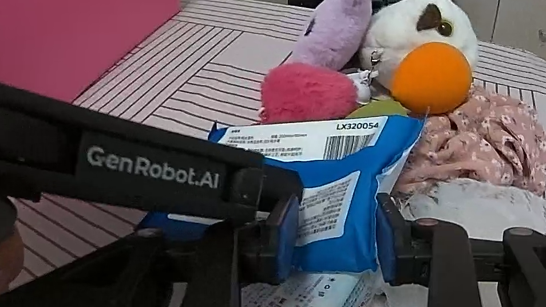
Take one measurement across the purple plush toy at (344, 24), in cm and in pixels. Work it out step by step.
Physical size ≈ 3.8 cm
Endpoints: (316, 8), (364, 35)
Apparent size = √((364 - 316)² + (35 - 8)²) = 55 px
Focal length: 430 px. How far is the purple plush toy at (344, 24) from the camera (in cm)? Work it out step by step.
Depth = focal length · physical size / apparent size = 430 · 3.8 / 55 = 29.7 cm
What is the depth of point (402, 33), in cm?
26.0
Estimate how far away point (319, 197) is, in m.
0.150
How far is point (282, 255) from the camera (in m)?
0.097
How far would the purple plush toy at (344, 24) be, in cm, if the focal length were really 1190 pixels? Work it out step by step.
Depth = focal length · physical size / apparent size = 1190 · 3.8 / 55 = 82.2 cm
